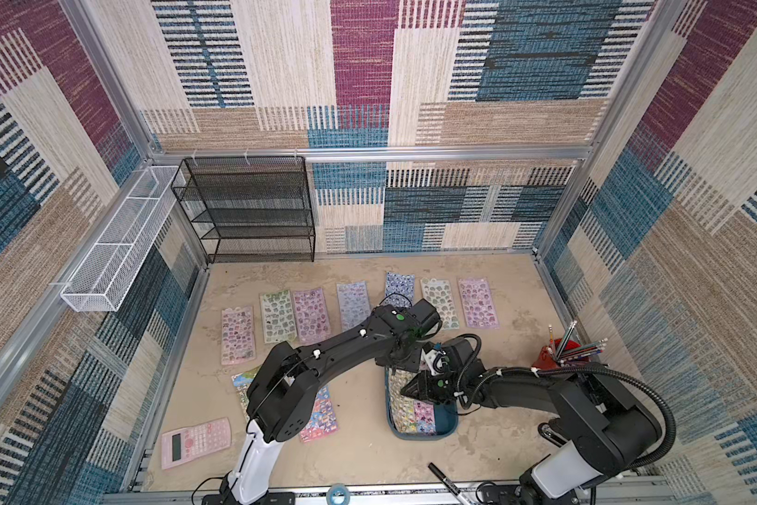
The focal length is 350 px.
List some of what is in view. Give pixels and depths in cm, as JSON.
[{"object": "blue tape roll", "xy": [337, 496], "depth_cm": 77.9}, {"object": "black wire mesh shelf", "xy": [240, 208], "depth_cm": 112.0}]
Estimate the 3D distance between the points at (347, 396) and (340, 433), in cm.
9.3
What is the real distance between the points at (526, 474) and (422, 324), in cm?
34.0
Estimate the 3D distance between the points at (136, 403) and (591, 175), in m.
1.371
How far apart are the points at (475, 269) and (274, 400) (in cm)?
88.0
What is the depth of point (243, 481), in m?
0.606
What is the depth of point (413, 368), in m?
0.790
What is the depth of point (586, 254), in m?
1.029
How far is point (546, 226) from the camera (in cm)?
119.0
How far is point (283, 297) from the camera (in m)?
1.118
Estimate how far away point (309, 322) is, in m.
1.055
